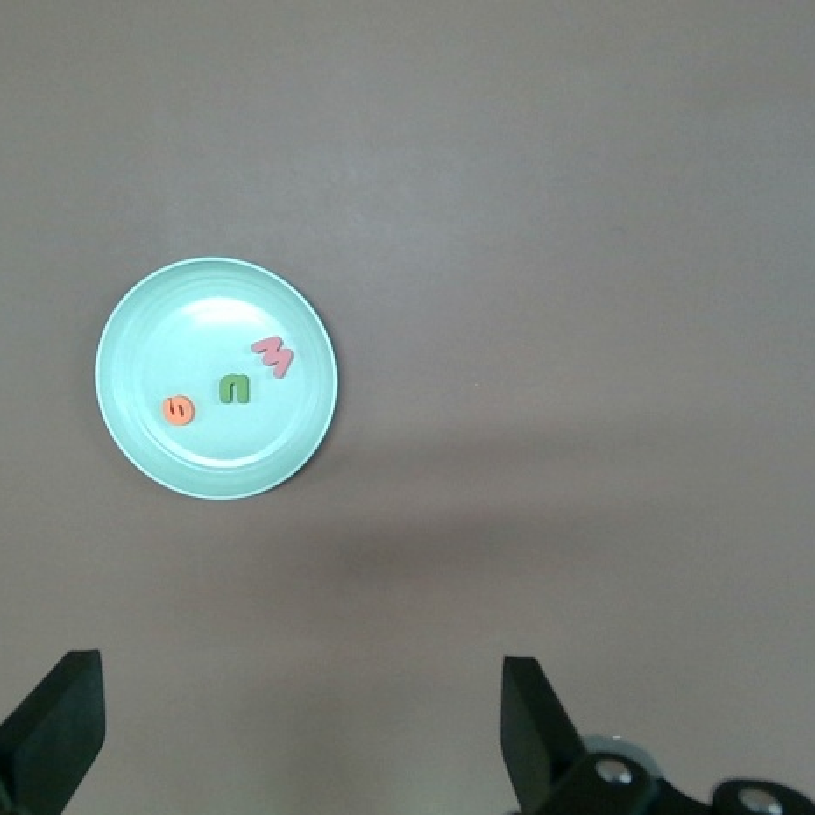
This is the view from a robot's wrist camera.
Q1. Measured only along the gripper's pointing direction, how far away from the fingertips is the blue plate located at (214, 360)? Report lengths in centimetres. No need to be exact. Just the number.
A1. 42

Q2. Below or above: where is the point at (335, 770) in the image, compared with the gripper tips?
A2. below

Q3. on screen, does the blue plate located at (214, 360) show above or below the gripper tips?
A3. above

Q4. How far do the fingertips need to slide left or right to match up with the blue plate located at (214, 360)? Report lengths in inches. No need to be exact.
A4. left 4

